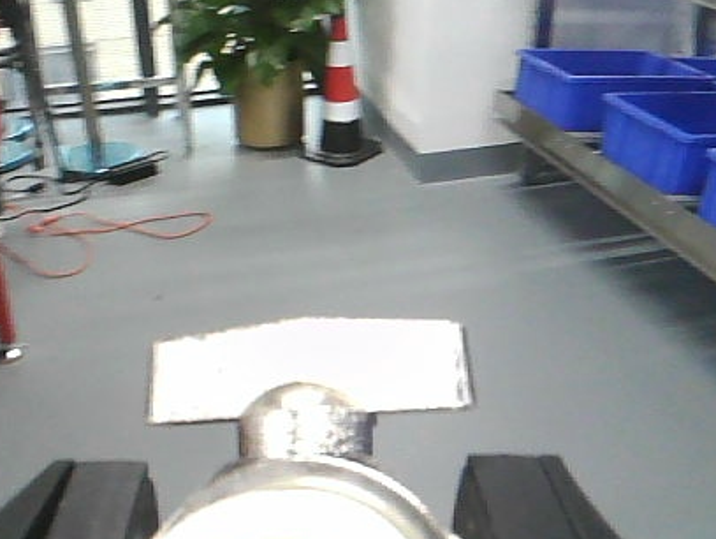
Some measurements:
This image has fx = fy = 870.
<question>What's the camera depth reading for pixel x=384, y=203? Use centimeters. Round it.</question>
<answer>That's 282 cm.</answer>
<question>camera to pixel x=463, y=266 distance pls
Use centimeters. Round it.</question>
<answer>It's 245 cm away.</answer>
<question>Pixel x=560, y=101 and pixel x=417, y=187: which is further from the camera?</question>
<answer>Pixel x=417, y=187 is farther.</answer>
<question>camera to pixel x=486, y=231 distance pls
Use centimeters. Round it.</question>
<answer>264 cm or so.</answer>
